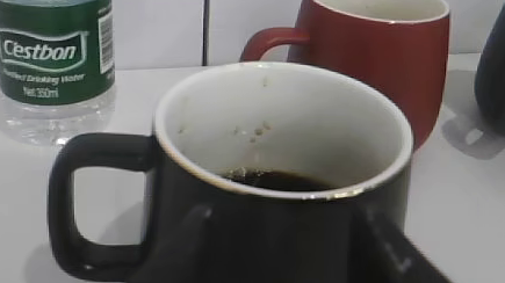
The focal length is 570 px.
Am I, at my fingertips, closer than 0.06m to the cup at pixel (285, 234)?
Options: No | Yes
Yes
